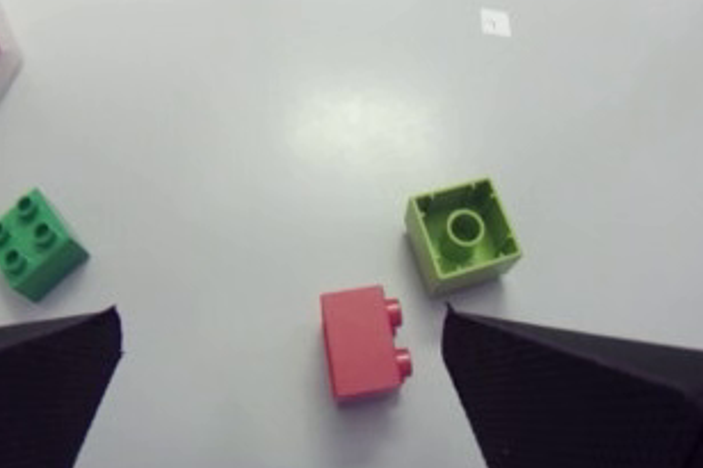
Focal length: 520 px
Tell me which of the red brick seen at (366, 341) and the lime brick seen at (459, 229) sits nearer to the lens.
red brick
